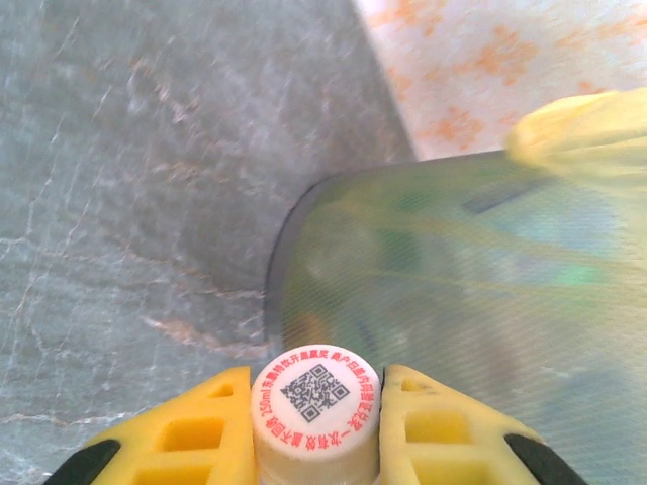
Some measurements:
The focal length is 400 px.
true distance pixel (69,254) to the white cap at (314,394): 16 centimeters
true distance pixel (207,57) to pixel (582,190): 21 centimeters
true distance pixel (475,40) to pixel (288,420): 41 centimeters
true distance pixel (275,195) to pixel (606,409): 22 centimeters
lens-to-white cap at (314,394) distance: 8 centimeters
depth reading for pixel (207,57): 24 centimeters
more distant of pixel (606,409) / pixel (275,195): Pixel (275,195)
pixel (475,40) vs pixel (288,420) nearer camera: Pixel (288,420)
